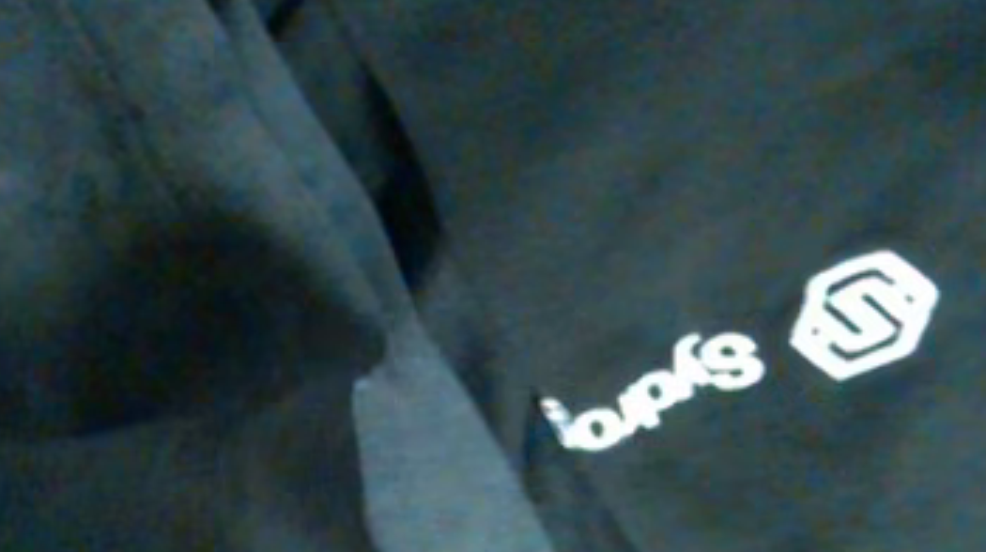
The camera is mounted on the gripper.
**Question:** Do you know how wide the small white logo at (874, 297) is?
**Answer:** ~2.6 cm

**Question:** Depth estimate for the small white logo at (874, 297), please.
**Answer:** ~16.4 cm

